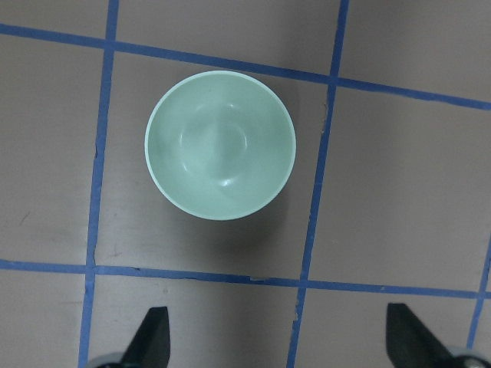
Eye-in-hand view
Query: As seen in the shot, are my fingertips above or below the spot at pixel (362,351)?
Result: Above
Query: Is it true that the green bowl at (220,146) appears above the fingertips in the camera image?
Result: Yes
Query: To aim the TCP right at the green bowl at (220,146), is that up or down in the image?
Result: Up
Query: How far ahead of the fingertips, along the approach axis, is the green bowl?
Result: 23.6 cm
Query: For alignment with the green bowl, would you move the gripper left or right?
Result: Left
